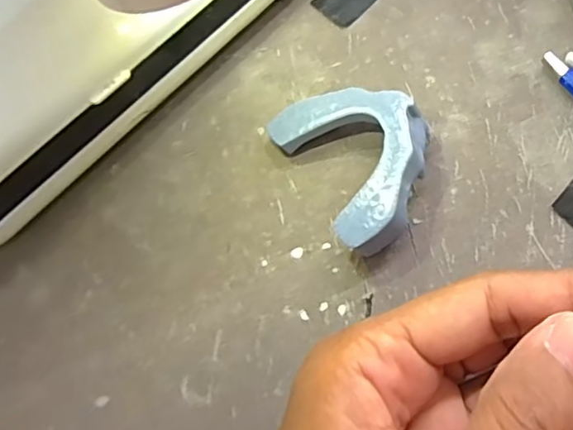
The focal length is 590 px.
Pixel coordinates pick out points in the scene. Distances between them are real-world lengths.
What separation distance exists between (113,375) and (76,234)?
0.052 meters

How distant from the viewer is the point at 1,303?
0.786 feet

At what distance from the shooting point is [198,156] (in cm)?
24.4

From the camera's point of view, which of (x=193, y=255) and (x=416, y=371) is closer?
(x=416, y=371)

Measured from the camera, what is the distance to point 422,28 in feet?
0.785

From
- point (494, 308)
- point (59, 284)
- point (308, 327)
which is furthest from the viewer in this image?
point (59, 284)

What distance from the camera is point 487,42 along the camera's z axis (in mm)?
231

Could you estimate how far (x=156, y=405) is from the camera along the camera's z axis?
220 millimetres

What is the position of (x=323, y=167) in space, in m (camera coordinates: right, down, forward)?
(0.015, -0.018, 0.231)

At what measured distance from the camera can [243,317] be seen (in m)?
0.221

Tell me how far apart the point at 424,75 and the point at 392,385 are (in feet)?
0.421

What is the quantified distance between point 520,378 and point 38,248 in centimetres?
17.8

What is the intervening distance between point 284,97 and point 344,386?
0.421 ft

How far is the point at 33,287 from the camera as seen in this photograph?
9.52 inches

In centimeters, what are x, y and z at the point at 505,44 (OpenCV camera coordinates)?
(9.0, -7.0, 22.9)

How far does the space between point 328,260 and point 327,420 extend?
7.8 cm

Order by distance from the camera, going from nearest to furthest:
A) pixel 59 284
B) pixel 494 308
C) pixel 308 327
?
pixel 494 308, pixel 308 327, pixel 59 284

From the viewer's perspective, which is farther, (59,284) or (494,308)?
(59,284)

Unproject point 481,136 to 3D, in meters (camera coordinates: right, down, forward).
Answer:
(0.075, -0.029, 0.220)

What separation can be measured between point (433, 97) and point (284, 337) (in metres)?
0.103

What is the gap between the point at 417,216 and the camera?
21.7 centimetres

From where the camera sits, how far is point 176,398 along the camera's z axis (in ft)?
0.718
